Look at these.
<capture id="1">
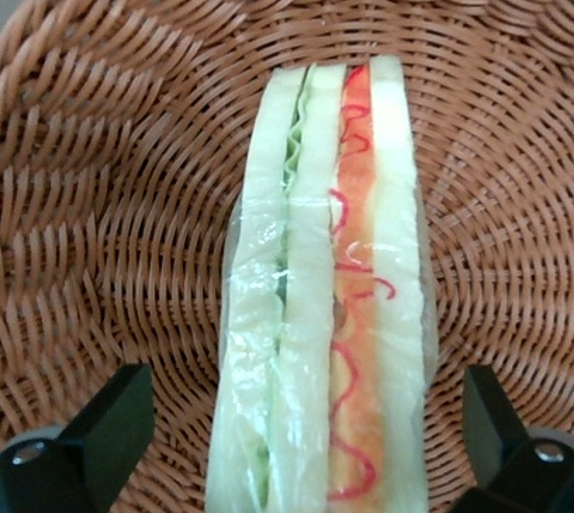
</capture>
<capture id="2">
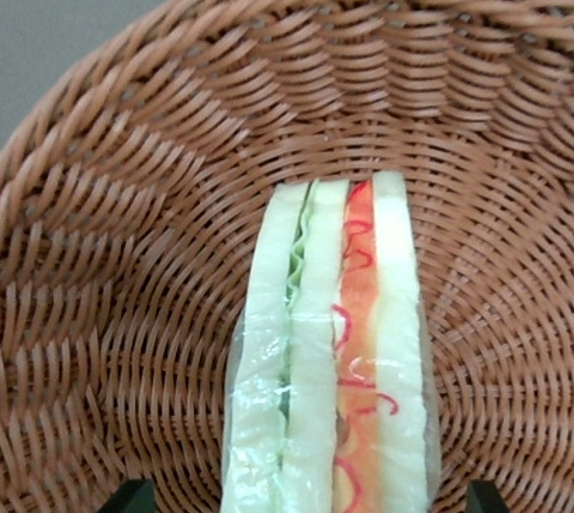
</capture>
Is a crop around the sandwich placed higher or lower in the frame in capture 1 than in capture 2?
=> Higher
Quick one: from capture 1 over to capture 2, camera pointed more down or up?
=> Up
